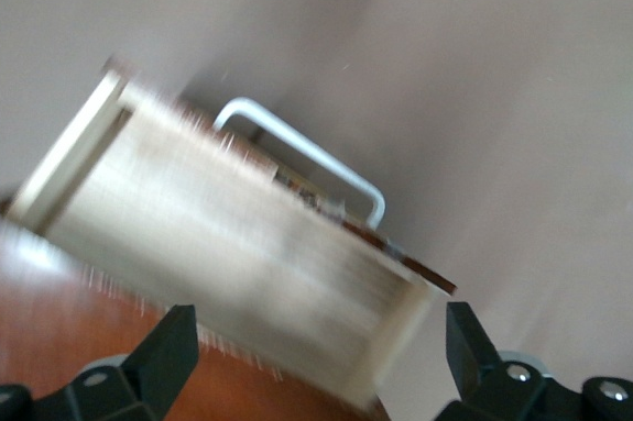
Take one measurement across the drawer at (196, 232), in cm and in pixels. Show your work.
Actual span ≈ 32.3 cm
Endpoints: (57, 139), (392, 363)
Span in the image = √((392 − 57)² + (363 − 139)²) = 403 px
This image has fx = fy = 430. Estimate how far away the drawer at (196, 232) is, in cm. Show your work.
Distance = focal length × actual span ÷ span in the image = 430 × 32.3 ÷ 403 = 34.5 cm
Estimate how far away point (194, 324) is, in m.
0.150
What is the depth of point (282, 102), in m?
0.506
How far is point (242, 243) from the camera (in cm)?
38.0
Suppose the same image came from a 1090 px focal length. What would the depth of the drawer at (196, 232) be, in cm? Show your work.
Distance = focal length × actual span ÷ span in the image = 1090 × 32.3 ÷ 403 = 87.4 cm
